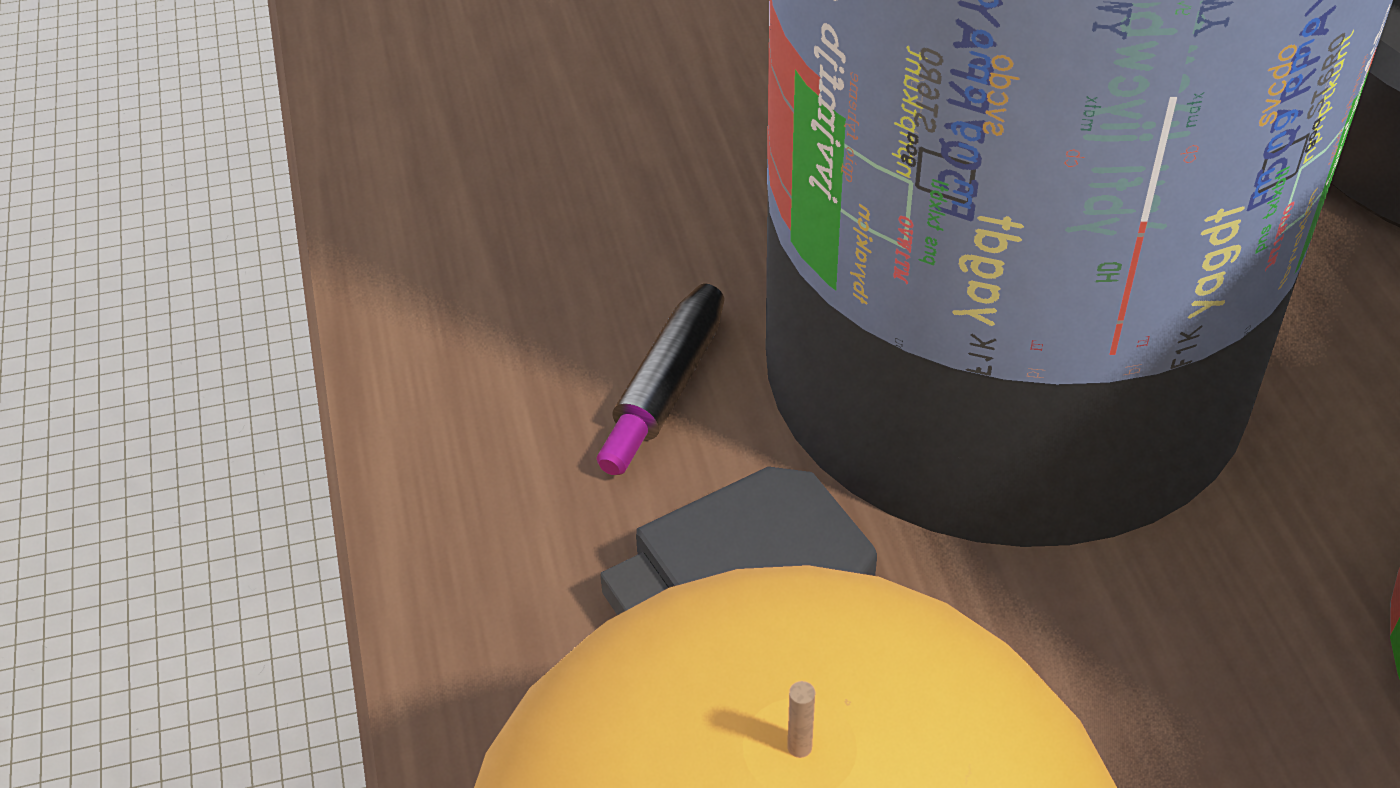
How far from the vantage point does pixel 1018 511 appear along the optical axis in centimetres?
26.7

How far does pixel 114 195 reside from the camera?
1682 millimetres

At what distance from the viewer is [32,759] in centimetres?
124.7

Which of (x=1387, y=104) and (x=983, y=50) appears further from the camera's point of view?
(x=1387, y=104)

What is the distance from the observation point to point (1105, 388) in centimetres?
24.5

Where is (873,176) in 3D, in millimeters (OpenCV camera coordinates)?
(24, -30, 230)

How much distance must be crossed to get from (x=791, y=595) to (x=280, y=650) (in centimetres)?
118.8

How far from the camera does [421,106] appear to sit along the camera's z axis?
356mm

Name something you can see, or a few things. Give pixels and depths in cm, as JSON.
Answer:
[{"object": "plug", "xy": [662, 376], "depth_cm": 29.0}]

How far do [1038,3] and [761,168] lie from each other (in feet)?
0.477

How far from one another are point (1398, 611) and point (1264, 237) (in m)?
0.064

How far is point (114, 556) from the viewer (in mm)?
1374

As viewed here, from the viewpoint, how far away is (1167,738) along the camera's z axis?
249 mm

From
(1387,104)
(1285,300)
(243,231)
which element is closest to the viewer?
(1285,300)

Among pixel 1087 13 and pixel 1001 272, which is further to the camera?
pixel 1001 272

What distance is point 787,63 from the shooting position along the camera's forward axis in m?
0.238

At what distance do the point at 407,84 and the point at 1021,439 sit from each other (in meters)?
0.173

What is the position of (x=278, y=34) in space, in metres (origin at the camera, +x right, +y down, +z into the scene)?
(-0.096, -0.082, 0.376)
